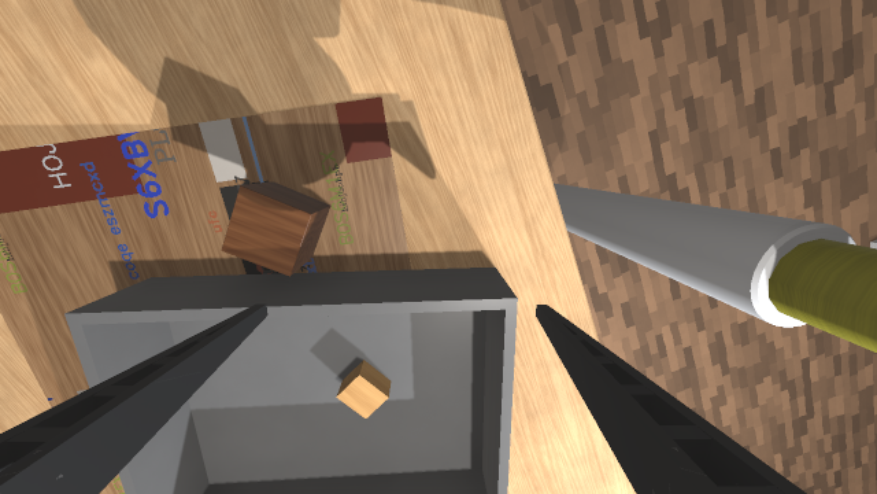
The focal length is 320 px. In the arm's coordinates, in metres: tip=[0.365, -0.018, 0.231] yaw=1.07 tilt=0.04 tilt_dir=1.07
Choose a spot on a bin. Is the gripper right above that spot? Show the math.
Bin: at (300, 371)
Going straight down, the gripper lands at: (413, 228)
Gap right in the picture ~ -0.097 m
Gap up in the picture ~ -0.124 m
Picture right, in the arm's axes = (cos(yaw), sin(yaw)) = (cos(1.07), sin(1.07)) = (0.480, 0.877)
Picture up, in the arm's axes = (-sin(yaw), cos(yaw)) = (-0.877, 0.480)
Move = gap right * picture right + gap up * picture up = -0.097 * (0.480, 0.877) + (-0.124) * (-0.877, 0.480) = (0.062, -0.145) m
Goal = tip + move = (0.365, -0.018) + (0.062, -0.145) = (0.427, -0.163) m
Distance to move = sqrt(0.062**2 + (-0.145)**2) = 0.158 m
Lined up (within 0.02 m)? 0.158 >= 0.02, so no
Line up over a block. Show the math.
Block: at (274, 227)
Going straight down, the gripper lands at: (413, 228)
Gap right in the picture ~ -0.086 m
Gap up in the picture ~ 0.011 m
Picture right, in the arm's axes = (cos(yaw), sin(yaw)) = (cos(1.07), sin(1.07)) = (0.480, 0.877)
Picture up, in the arm's axes = (-sin(yaw), cos(yaw)) = (-0.877, 0.480)
Move = gap right * picture right + gap up * picture up = -0.086 * (0.480, 0.877) + 0.011 * (-0.877, 0.480) = (-0.051, -0.070) m
Goal = tip + move = (0.365, -0.018) + (-0.051, -0.070) = (0.314, -0.088) m
Distance to move = sqrt((-0.051)**2 + (-0.070)**2) = 0.087 m
Lined up before moving (within 0.02 m)? 0.087 >= 0.02, so no
